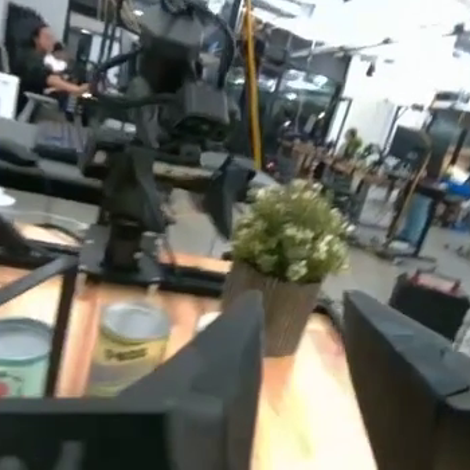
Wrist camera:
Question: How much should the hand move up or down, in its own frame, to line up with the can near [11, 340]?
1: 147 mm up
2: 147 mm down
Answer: 2

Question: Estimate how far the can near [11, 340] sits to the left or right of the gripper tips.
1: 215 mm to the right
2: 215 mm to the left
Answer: 2

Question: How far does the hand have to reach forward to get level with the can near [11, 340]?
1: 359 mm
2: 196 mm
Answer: 2

